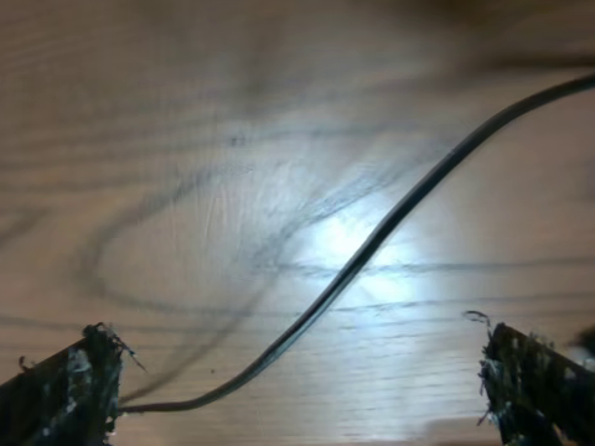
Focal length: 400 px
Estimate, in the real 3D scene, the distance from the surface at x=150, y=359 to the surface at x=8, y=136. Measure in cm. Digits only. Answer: 13.4
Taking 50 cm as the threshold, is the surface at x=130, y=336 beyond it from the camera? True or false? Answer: false
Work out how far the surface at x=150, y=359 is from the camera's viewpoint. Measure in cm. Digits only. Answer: 22.5
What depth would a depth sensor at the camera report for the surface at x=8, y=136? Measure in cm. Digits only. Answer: 16.8
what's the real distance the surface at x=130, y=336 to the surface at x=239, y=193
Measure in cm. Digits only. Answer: 11.2
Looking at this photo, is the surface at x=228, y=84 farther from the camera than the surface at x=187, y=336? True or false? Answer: false
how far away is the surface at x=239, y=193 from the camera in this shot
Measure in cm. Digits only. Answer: 16.8
